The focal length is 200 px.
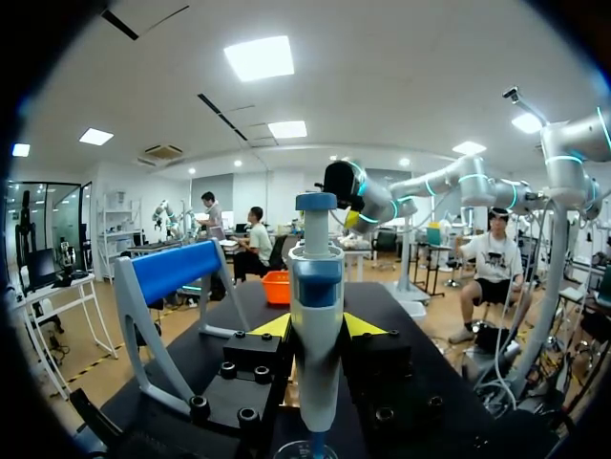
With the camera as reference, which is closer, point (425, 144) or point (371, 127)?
point (371, 127)

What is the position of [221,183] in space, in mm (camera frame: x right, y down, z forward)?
(-2873, -1727, 5585)

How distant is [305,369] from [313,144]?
13.975ft

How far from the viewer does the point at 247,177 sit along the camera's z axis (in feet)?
18.145

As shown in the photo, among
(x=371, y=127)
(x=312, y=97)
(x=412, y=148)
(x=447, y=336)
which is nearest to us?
(x=447, y=336)

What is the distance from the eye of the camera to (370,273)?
13.103ft

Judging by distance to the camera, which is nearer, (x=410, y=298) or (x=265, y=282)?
(x=265, y=282)

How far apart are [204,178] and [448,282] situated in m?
6.999

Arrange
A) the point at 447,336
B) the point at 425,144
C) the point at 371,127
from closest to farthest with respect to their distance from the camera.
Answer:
1. the point at 447,336
2. the point at 371,127
3. the point at 425,144

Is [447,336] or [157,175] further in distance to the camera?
[157,175]

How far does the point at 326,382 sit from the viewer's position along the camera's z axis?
96mm

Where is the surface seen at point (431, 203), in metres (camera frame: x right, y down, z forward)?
(3.552, -1.109, 5.418)

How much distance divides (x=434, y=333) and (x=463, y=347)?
0.382 m

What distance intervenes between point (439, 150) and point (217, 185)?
6.170 m

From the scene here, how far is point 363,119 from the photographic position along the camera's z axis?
275.2cm

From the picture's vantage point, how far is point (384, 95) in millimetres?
1980

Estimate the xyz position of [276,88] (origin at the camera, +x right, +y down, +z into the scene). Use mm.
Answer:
(-464, -1778, 1873)

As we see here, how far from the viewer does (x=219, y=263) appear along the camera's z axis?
0.444 m

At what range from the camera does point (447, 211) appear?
202.71 inches

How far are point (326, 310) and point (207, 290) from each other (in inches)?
19.34

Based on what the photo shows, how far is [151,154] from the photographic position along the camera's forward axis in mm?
2877

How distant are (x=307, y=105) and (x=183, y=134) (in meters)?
2.151

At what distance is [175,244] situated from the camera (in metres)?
2.662
